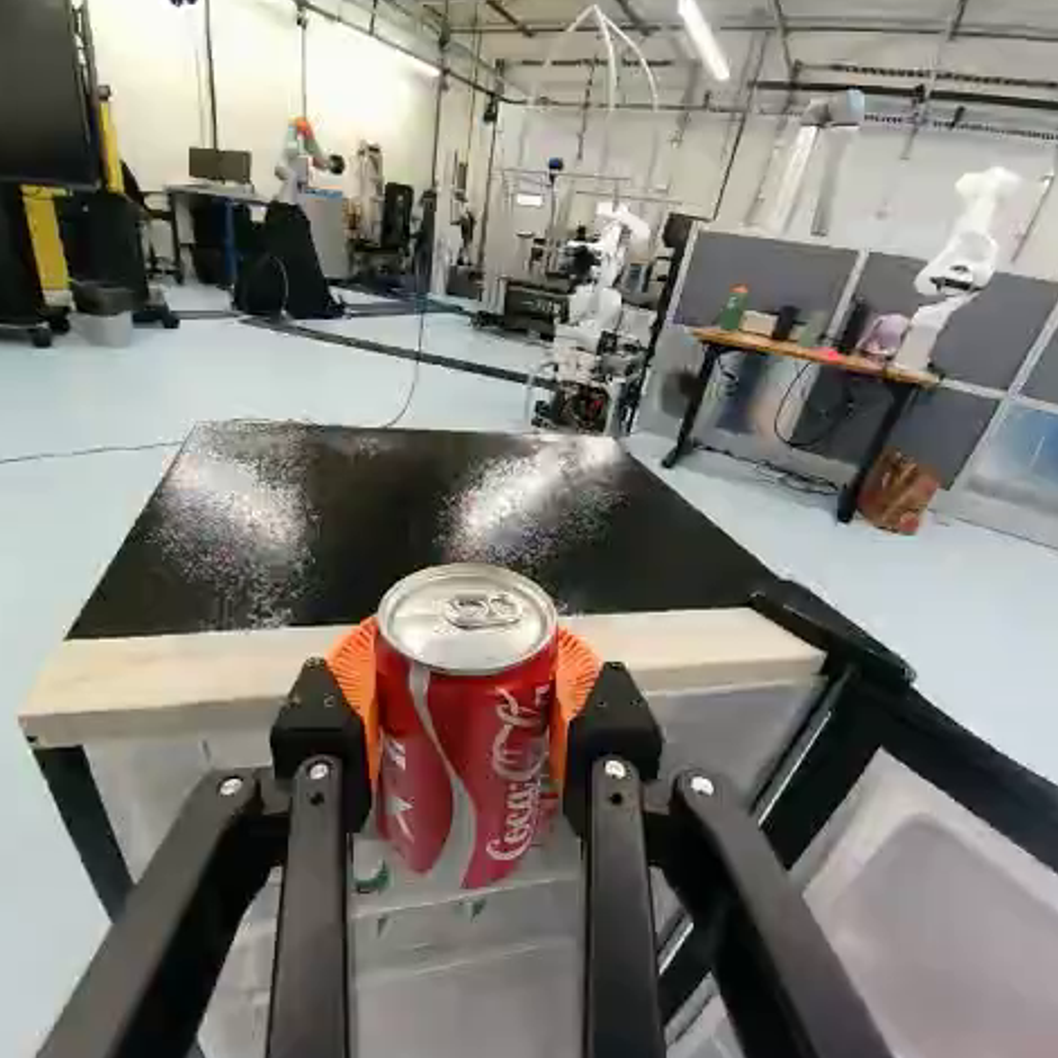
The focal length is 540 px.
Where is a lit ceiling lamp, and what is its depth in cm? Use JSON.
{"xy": [696, 30], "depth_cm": 532.4}
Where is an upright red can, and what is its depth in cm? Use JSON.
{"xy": [464, 739], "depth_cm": 15.4}
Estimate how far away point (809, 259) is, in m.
2.72
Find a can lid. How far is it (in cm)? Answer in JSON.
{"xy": [469, 615], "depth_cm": 16.2}
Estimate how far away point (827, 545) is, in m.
2.47
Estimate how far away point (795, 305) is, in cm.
280.7
